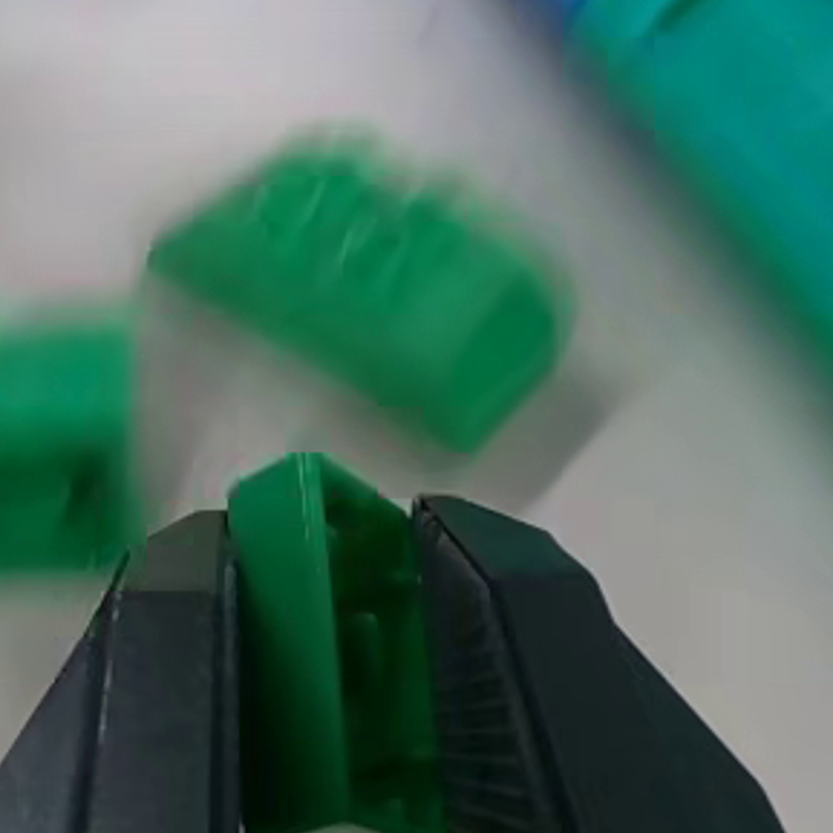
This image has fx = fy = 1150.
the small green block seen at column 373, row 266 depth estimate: 7 inches
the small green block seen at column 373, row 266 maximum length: 2 inches
